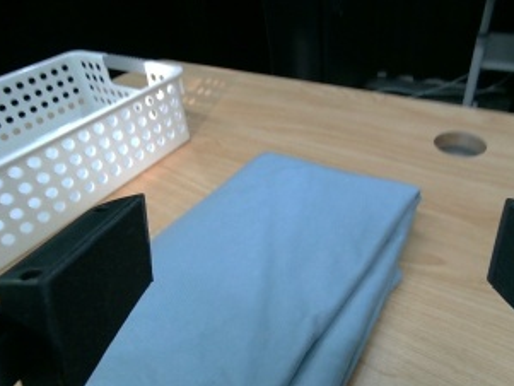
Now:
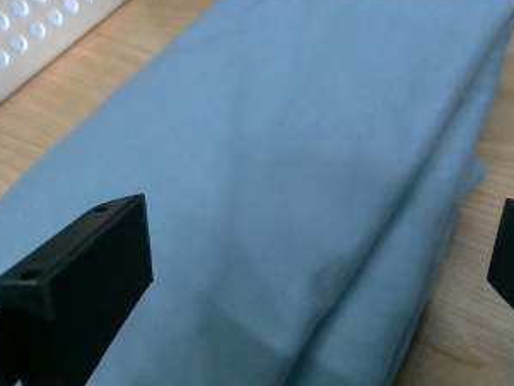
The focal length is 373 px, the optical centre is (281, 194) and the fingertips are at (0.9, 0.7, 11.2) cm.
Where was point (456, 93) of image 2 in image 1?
[385, 235]
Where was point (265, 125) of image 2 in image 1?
[285, 243]
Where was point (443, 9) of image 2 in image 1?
[380, 190]
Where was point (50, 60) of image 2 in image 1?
[128, 180]
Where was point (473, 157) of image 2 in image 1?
[395, 269]
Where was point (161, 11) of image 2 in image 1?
[206, 155]
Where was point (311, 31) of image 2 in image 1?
[310, 191]
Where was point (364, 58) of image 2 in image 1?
[339, 211]
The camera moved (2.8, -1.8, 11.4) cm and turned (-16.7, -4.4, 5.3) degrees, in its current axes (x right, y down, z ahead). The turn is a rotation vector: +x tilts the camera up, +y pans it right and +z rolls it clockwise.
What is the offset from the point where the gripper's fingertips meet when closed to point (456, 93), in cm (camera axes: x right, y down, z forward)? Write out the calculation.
In image 1: (385, 235)
Lens distortion: small
Corrected for the turn = (385, 235) rotated by (16.7, 4.4, -5.3) degrees = (417, 113)
Parallax in x = 417 - 456 = -39 px
Pixels from centre = 417 - 281 = 136 px
Depth = (focal length * move right - pixels from centre * move ahead) / parallax = (373 * 2.8 - 136 * 11.4) / (-39) = (1044.4 - 1550.4) / (-39) = -506 / (-39) = 13.0 cm
Right of the camera = (x - centre x) * depth / focal length = (456 - 281) * 13.0 / 373 = 6.1 cm
Down from the camera = (y - centre y) * depth / focal length = (93 - 194) * 13.0 / 373 = -3.5 cm
Offset = (right, down, depth) - fingertips = (6.1, -3.5, 13.0) - (0.9, 0.7, 11.2) = (5.2, -4.2, 1.8) cm
Between the fingers? no
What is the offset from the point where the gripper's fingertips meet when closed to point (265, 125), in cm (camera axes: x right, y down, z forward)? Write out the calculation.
In image 1: (285, 243)
Lens distortion: small
Corrected for the turn = (285, 243) rotated by (16.7, 4.4, -5.3) degrees = (313, 132)
Parallax in x = 313 - 265 = 48 px
Pixels from centre = 313 - 281 = 32 px
Depth = (focal length * move right - pixels from centre * move ahead) / parallax = (373 * 2.8 - 32 * 11.4) / 48 = (1044.4 - 364.8) / 48 = 679.6 / 48 = 14.2 cm
Right of the camera = (x - centre x) * depth / focal length = (265 - 281) * 14.2 / 373 = -0.6 cm
Down from the camera = (y - centre y) * depth / focal length = (125 - 194) * 14.2 / 373 = -2.6 cm
Offset = (right, down, depth) - fingertips = (-0.6, -2.6, 14.2) - (0.9, 0.7, 11.2) = (-1.5, -3.3, 3.0) cm
Between the fingers? no
